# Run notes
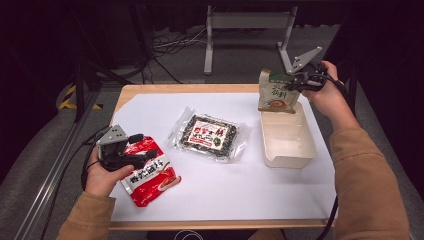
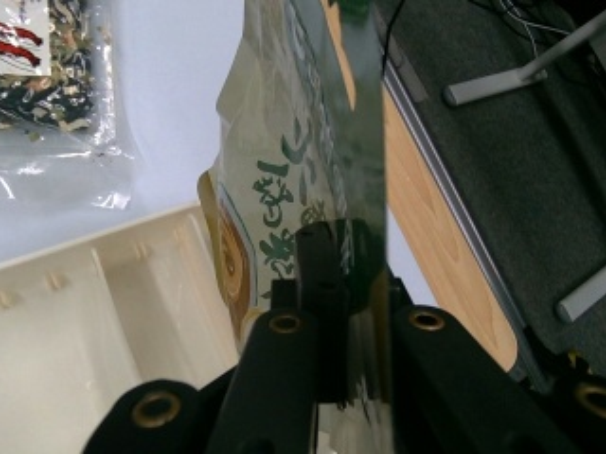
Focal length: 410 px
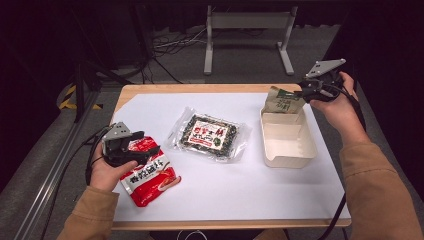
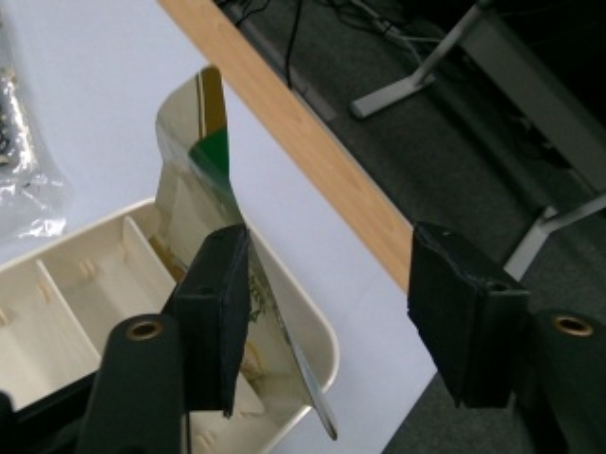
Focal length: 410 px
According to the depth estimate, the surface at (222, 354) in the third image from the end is 10.3in from the camera.
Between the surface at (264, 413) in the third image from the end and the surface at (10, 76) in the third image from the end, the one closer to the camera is the surface at (264, 413) in the third image from the end.
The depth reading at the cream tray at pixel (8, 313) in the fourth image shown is 8.8in.
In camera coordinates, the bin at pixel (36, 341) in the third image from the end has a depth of 8.9in.
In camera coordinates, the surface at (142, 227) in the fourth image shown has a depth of 9.9in.
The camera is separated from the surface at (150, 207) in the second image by 10.7in.
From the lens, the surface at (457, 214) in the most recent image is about 57.3in away.
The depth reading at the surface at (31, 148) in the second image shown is 9.4in.
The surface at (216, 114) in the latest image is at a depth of 5.1in.
